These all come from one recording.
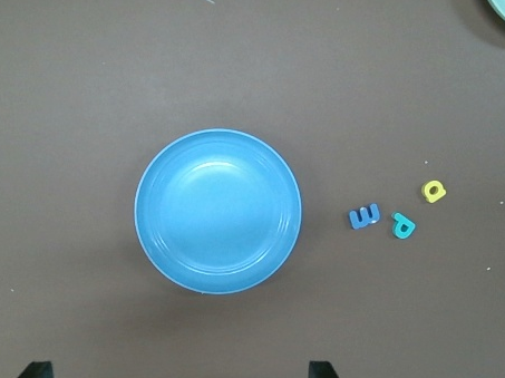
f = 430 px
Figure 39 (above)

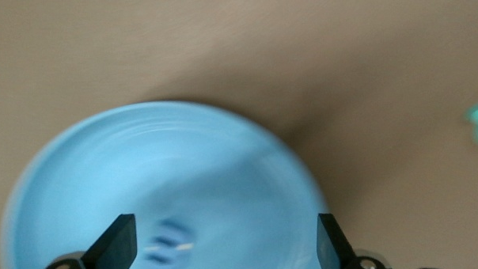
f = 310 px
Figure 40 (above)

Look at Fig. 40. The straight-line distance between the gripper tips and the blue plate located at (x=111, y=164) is 3 inches.
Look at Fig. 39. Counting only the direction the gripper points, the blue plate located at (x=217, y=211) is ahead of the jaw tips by 14 inches.
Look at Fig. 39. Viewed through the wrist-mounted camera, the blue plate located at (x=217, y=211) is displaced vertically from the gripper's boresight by 1 inch up.
